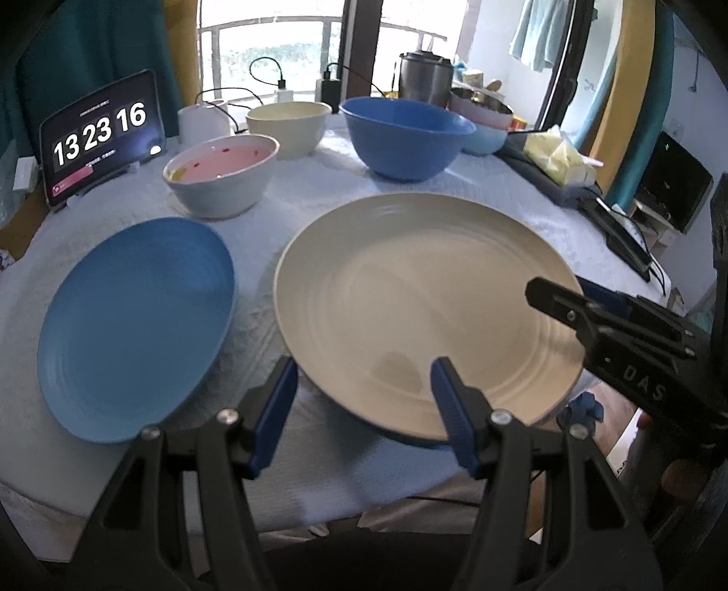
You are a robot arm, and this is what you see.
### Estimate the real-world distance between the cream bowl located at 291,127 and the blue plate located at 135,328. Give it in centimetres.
27.7 centimetres

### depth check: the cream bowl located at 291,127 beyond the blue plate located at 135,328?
Yes

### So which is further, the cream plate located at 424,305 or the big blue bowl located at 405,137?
The big blue bowl

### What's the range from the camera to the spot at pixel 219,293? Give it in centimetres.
17.4 centimetres

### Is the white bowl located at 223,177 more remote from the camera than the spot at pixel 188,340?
Yes

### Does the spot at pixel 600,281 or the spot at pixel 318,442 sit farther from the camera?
The spot at pixel 600,281

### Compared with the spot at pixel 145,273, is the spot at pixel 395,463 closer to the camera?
Yes

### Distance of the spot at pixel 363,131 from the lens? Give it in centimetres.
25.6 centimetres

